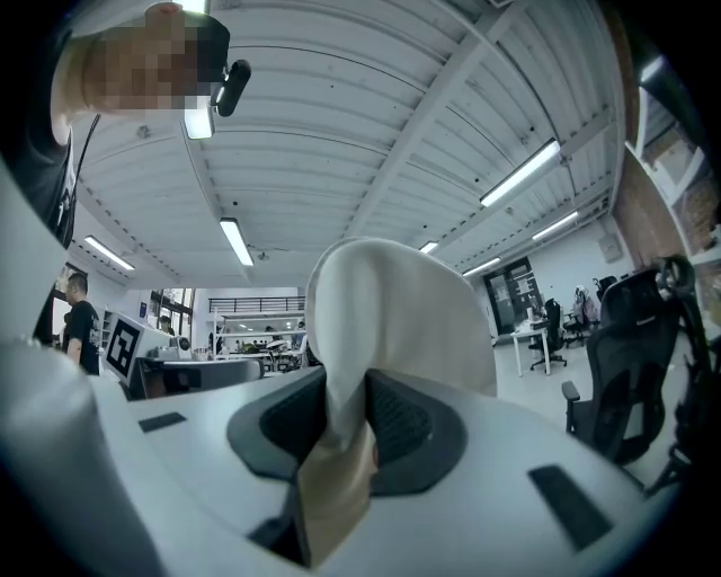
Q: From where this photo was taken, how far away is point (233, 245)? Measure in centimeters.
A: 201.8 cm
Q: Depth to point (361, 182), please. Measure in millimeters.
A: 1824 mm
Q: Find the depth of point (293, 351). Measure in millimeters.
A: 3172 mm
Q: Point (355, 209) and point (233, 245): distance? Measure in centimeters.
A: 175.9 cm
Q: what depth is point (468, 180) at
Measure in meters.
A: 1.798 m
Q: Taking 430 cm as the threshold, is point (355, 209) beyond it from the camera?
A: no
